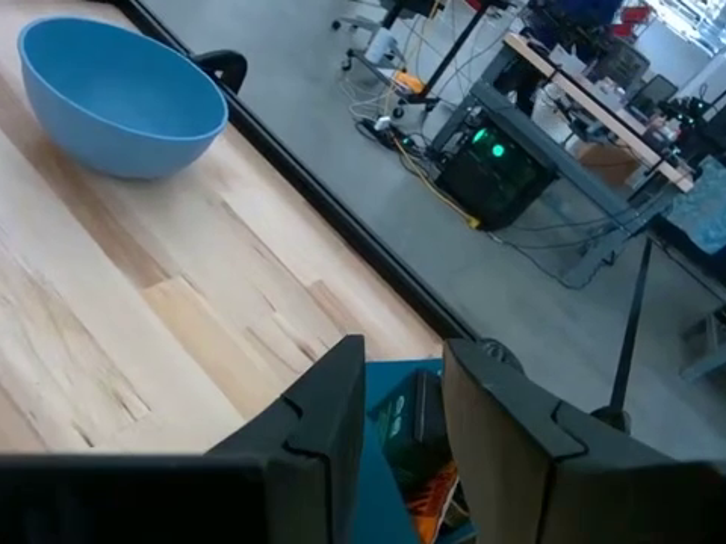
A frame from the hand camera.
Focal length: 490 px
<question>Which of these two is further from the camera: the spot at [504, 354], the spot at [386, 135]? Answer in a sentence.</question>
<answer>It would be the spot at [386, 135].</answer>
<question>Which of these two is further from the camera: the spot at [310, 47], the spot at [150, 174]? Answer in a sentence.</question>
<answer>It would be the spot at [310, 47].</answer>
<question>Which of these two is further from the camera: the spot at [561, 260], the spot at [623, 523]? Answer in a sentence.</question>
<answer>It would be the spot at [561, 260].</answer>
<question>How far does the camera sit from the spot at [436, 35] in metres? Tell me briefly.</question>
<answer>Depth: 3.76 meters.</answer>
